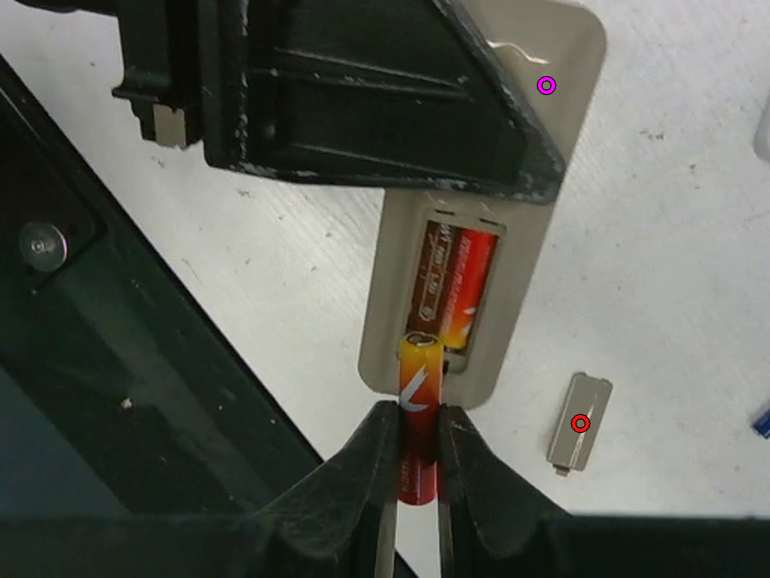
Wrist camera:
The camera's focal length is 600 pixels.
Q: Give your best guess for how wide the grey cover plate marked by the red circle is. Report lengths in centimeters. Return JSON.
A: {"answer_cm": 2.3}
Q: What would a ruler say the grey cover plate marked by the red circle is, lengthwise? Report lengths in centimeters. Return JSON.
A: {"answer_cm": 5.9}
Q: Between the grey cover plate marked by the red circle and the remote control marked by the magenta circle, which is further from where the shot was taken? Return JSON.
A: {"answer": "grey cover plate"}
